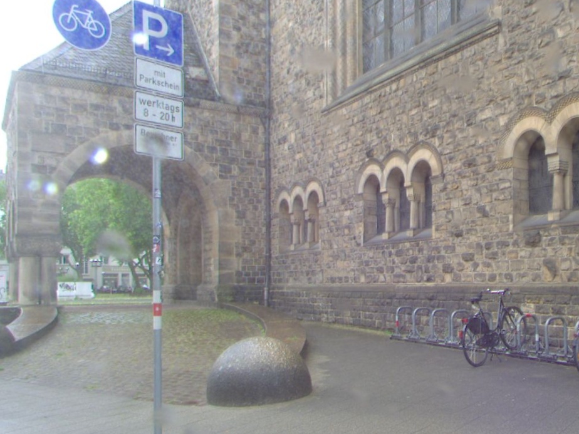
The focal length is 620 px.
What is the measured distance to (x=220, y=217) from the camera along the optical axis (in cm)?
2040

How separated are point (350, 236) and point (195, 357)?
6.24 metres

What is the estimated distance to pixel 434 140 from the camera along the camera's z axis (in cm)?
1295

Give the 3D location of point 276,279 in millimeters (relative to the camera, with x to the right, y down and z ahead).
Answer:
(-388, 1976, 20481)

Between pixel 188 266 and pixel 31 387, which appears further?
pixel 188 266

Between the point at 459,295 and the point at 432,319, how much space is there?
2.57ft

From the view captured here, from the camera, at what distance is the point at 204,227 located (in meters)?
21.8

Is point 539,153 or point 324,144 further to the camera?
point 324,144

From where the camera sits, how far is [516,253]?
34.6 feet

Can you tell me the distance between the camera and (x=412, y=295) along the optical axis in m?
13.2

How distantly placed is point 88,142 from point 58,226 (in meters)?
2.42

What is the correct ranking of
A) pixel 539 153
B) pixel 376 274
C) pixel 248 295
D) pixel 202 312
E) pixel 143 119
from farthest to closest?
pixel 248 295
pixel 202 312
pixel 376 274
pixel 539 153
pixel 143 119

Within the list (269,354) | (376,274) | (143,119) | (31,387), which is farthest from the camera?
(376,274)

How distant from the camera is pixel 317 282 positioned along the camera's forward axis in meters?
17.7

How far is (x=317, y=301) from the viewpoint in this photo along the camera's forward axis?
57.2 feet

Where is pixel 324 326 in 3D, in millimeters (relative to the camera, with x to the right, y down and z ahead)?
(919, 2765, 16162)

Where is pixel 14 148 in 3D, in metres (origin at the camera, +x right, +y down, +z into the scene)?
(-8.00, -1.89, 20.49)

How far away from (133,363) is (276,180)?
10.7 metres

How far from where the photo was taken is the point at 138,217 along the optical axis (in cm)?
6980

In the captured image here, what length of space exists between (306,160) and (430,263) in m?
6.93

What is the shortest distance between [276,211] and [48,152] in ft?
21.5

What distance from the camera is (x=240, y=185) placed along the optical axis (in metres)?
20.7

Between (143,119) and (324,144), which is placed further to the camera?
(324,144)
